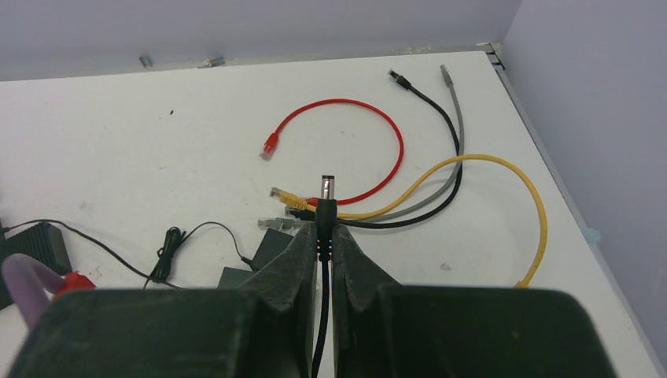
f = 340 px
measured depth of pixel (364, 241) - 0.409 m
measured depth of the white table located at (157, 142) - 0.491 m
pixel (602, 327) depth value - 0.355 m
